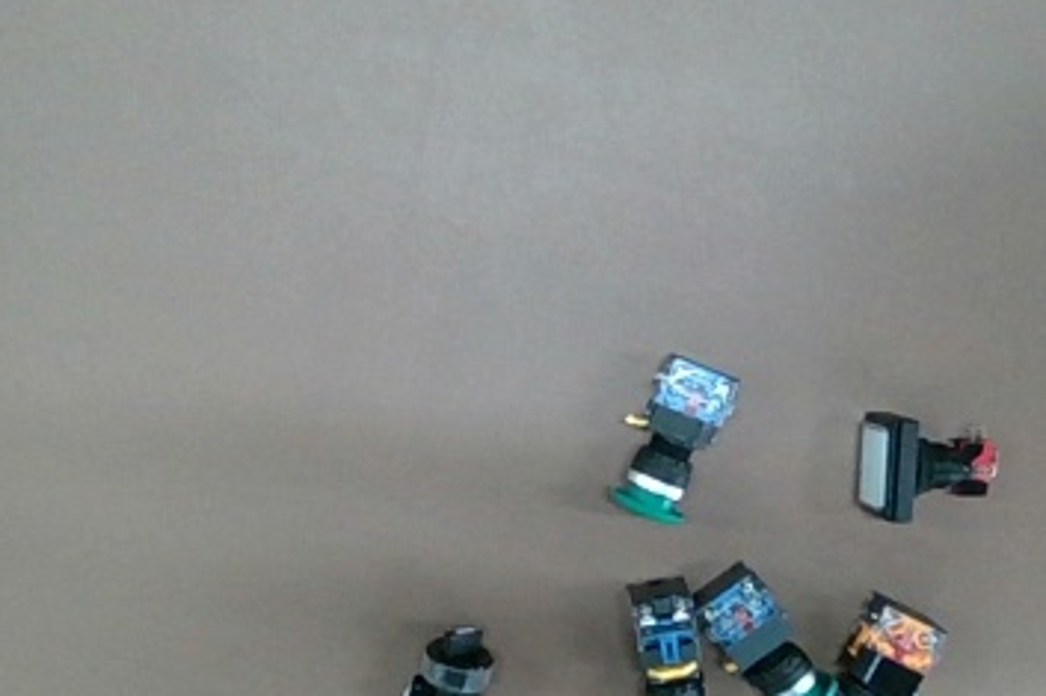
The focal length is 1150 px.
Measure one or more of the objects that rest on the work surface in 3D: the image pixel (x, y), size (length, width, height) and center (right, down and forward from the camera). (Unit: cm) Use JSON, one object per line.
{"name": "small toy figure", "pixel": [691, 401], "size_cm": [7.8, 3.9, 3.2], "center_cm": [7.1, 4.3, 56.1]}
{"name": "small toy figure", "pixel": [896, 463], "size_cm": [6.4, 5.0, 3.1], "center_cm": [19.8, 5.6, 56.1]}

